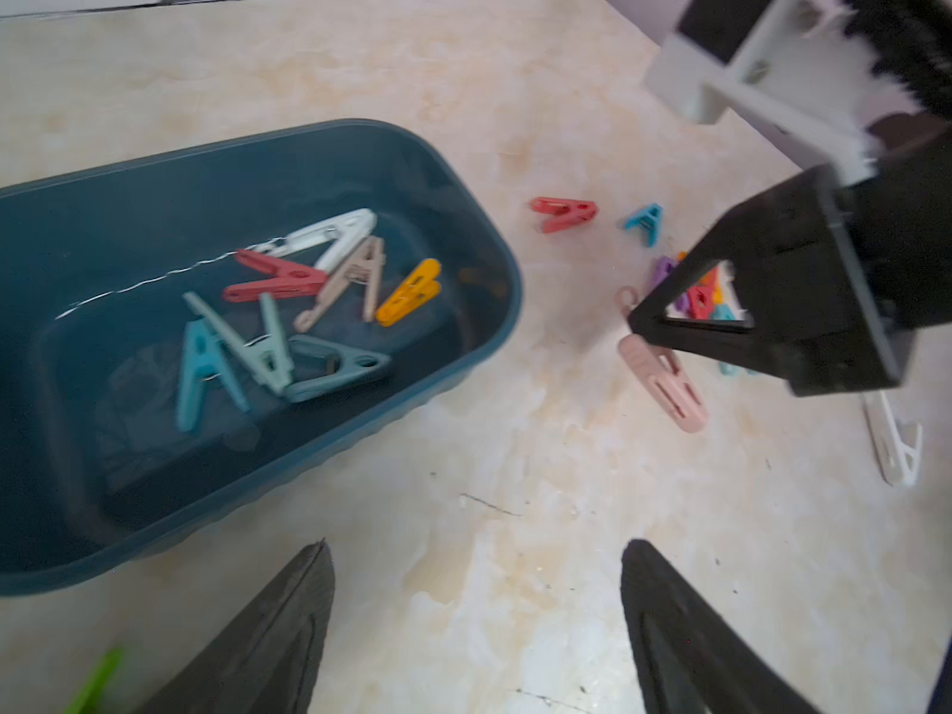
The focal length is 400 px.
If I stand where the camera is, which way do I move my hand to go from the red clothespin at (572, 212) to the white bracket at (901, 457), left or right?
Right
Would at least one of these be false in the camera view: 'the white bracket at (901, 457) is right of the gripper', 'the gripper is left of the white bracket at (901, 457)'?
No
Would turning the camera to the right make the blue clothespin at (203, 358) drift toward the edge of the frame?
Yes
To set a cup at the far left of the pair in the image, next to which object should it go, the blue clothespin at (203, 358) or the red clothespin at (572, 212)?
The blue clothespin
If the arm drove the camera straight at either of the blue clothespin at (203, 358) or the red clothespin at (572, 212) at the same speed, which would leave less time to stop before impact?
The blue clothespin
